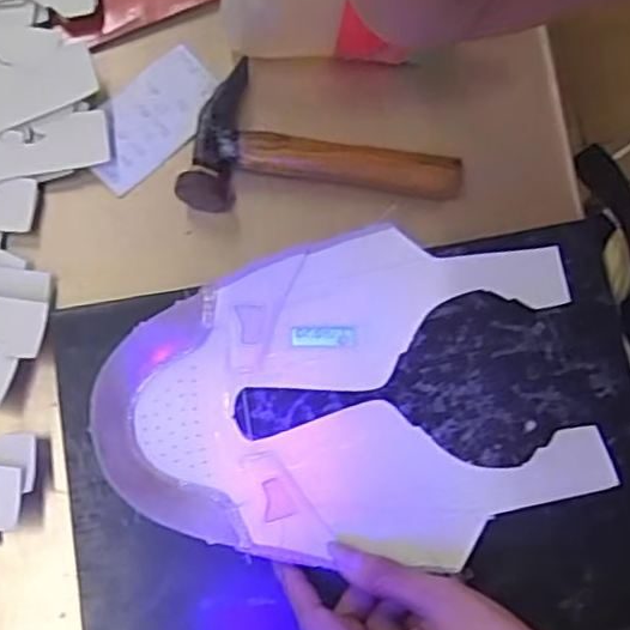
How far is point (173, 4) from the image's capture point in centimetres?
47.9

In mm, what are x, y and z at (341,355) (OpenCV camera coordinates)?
(13, 22, 413)

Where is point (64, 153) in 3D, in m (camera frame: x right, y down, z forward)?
(-0.151, -0.096, 0.448)

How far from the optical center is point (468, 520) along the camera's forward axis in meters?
0.389

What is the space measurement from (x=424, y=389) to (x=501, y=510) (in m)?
0.072

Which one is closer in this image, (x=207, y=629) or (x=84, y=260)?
(x=207, y=629)

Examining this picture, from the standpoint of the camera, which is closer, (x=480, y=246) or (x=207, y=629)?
(x=207, y=629)

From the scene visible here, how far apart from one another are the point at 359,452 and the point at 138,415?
119 millimetres

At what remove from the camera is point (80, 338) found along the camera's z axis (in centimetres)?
40.8

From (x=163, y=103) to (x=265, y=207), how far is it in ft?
0.302

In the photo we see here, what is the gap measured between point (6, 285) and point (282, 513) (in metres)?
0.202

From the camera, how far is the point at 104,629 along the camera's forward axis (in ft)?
1.217

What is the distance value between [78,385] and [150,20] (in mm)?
236

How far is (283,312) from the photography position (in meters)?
0.414

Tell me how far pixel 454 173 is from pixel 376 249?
0.234 ft

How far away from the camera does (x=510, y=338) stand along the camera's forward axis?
424 millimetres

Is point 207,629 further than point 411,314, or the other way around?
point 411,314

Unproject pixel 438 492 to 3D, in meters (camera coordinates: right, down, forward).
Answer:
(0.063, 0.093, 0.396)

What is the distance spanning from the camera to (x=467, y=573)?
1.237 ft

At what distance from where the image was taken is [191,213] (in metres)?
0.452

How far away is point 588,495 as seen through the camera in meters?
0.395
